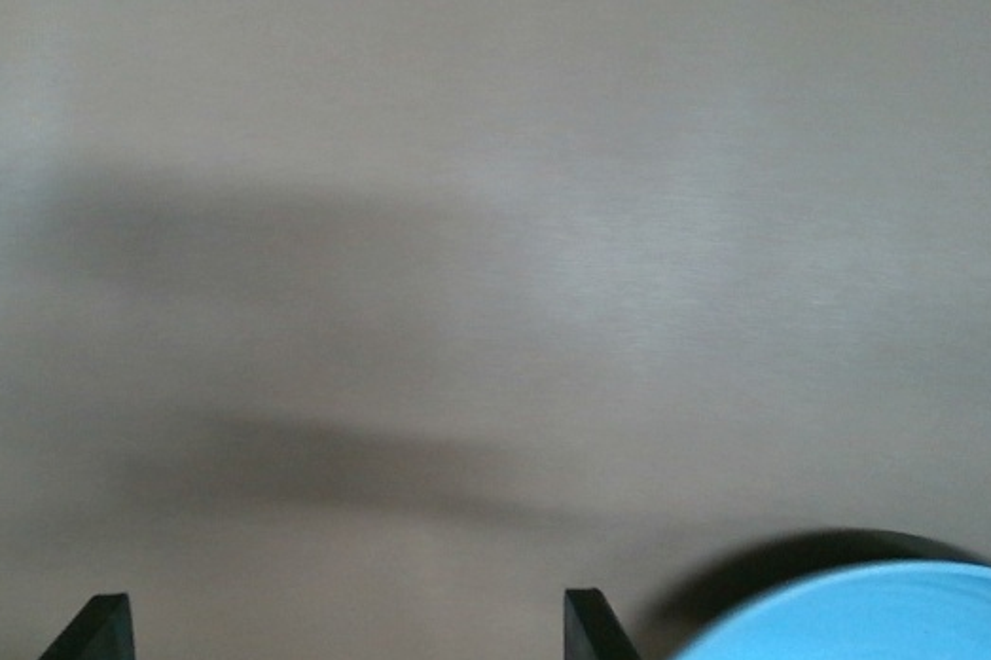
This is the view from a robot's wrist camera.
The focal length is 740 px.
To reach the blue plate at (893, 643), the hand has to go right.
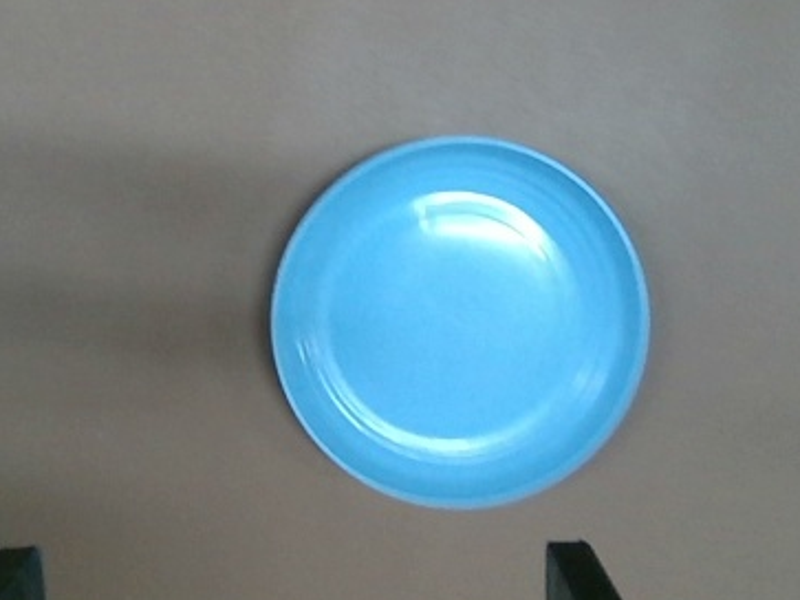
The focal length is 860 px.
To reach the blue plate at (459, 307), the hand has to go right.
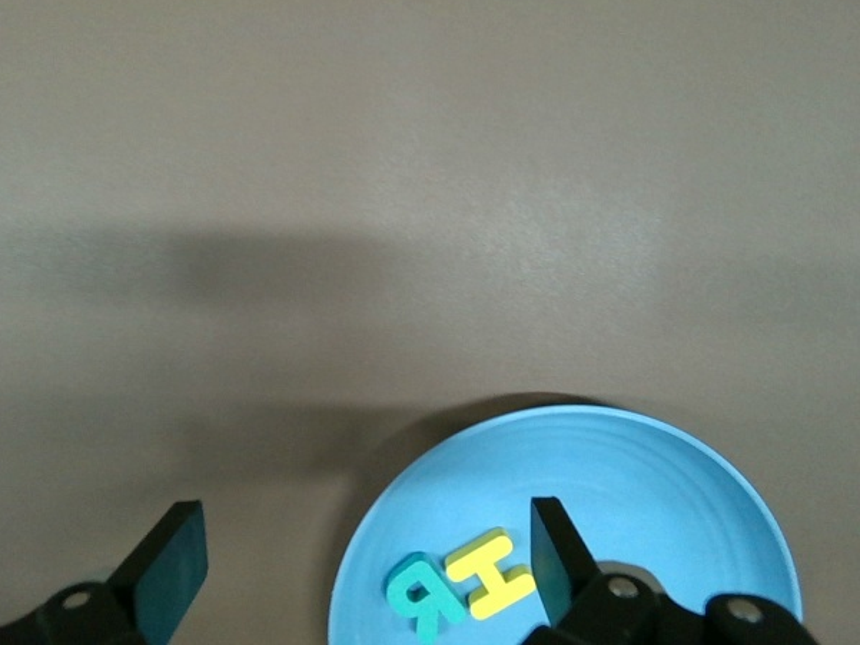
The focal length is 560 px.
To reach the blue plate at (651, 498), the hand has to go right.
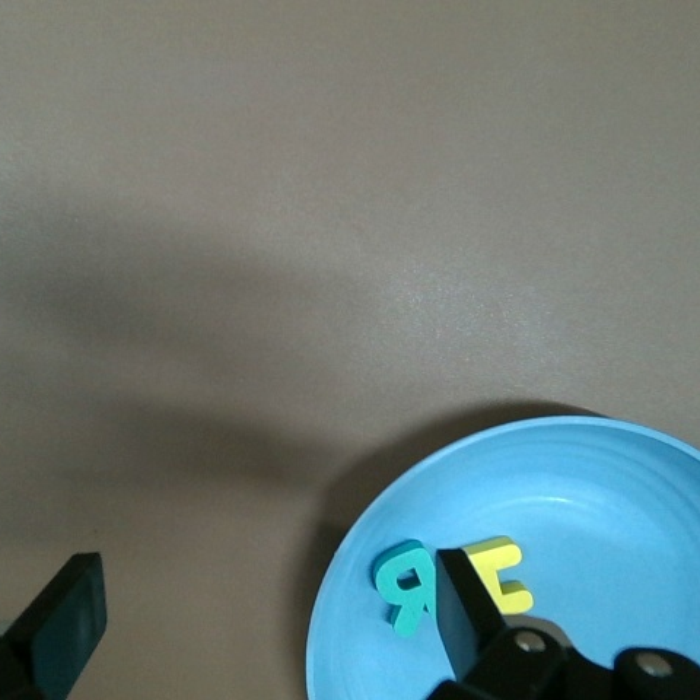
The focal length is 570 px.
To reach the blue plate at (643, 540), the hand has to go right.
